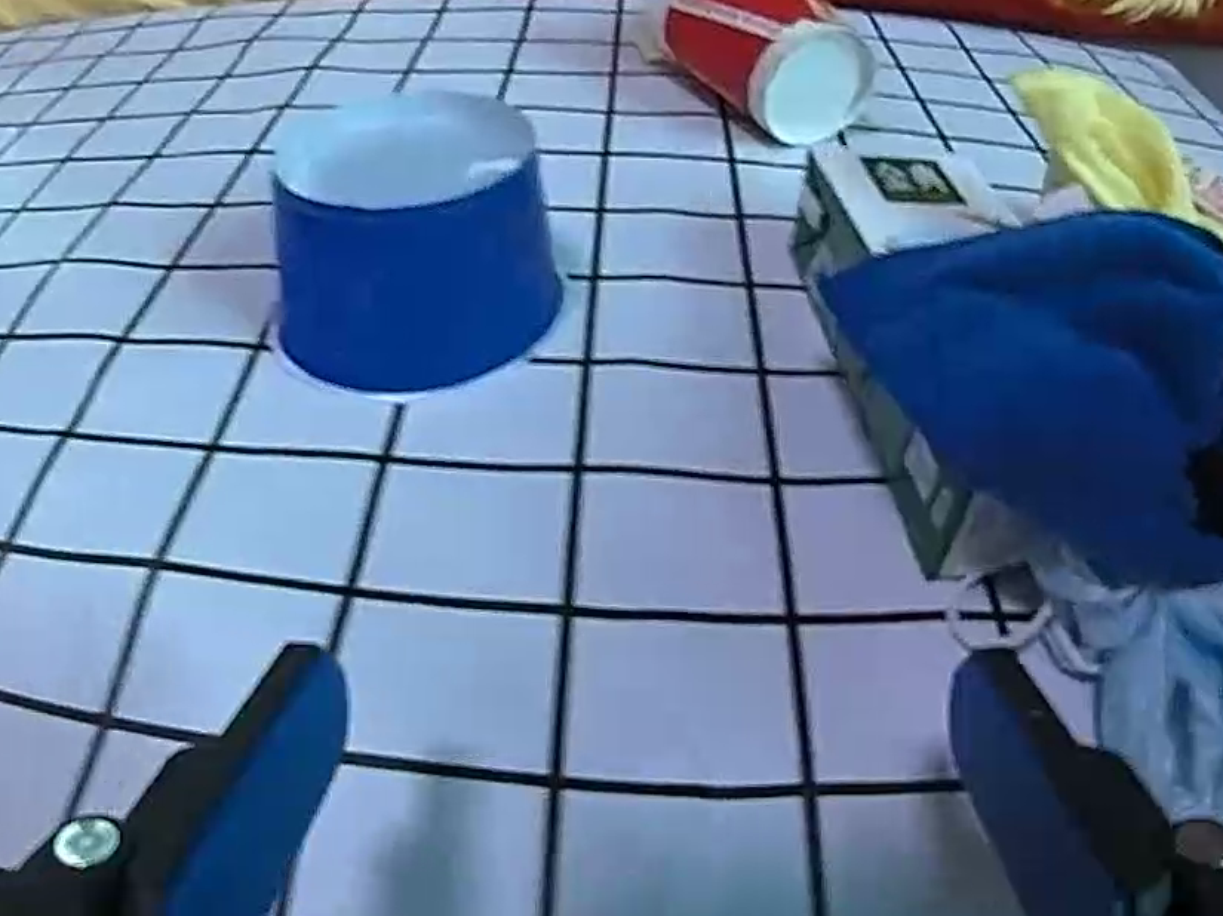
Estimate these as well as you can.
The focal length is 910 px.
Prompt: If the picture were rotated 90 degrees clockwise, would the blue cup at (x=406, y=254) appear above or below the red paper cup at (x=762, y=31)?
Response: above

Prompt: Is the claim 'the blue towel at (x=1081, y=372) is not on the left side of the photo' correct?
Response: yes

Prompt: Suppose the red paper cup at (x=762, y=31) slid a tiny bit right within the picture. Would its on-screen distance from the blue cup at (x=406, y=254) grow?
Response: yes

